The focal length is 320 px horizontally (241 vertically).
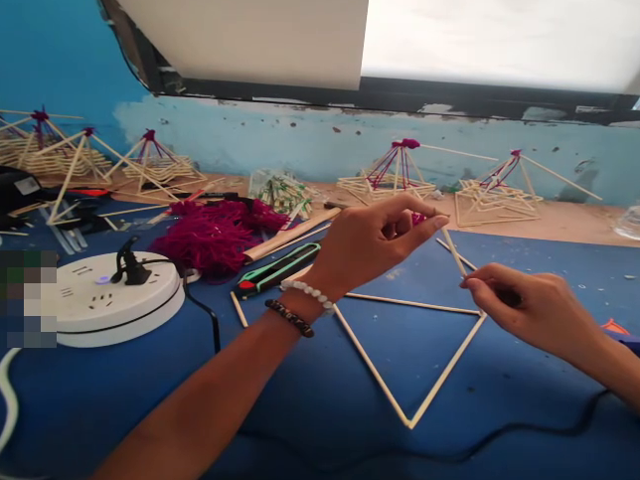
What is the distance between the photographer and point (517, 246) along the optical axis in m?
0.519

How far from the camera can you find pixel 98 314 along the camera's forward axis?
32.2 centimetres

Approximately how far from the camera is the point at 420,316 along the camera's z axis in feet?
1.220

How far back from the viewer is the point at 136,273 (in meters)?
0.346

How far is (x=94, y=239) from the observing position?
0.529 m

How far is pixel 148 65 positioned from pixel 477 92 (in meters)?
0.682

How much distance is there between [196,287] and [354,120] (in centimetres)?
55.8

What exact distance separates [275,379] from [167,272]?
0.190 m

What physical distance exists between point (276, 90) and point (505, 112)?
48.9 centimetres

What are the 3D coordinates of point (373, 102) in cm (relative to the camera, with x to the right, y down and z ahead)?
(11.6, -38.6, 65.2)

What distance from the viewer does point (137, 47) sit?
2.102 feet

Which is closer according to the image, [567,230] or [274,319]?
[274,319]

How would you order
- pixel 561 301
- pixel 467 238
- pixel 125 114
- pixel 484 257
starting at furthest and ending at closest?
pixel 125 114 > pixel 467 238 > pixel 484 257 > pixel 561 301

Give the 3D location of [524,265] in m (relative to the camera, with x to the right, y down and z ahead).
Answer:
(0.324, 0.054, 0.478)

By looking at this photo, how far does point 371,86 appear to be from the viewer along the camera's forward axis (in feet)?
2.052

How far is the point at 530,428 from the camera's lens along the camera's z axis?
264 mm

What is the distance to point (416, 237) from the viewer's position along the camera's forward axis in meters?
0.263

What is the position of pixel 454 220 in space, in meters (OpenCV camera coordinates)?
(0.269, -0.050, 0.607)

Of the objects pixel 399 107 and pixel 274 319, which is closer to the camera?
pixel 274 319

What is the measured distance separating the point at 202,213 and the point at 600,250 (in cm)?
67.5

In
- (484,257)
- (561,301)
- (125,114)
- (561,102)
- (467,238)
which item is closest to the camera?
(561,301)

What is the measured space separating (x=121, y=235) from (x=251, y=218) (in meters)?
0.212
